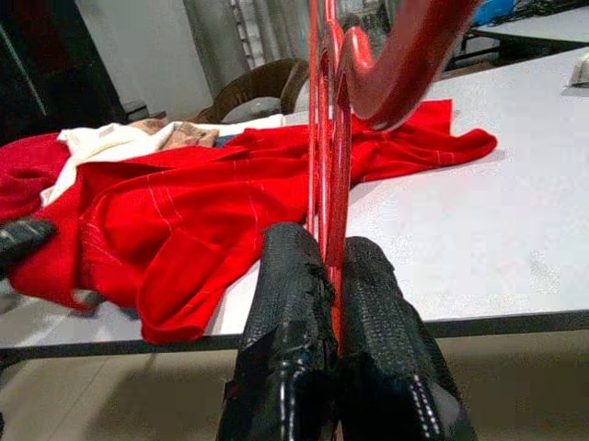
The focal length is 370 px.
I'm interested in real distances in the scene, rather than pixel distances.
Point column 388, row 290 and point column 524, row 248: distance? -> 253 mm
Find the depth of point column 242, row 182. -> 376 mm, roughly.
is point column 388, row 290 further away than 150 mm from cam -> No.
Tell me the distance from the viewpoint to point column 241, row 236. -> 349 mm or so.
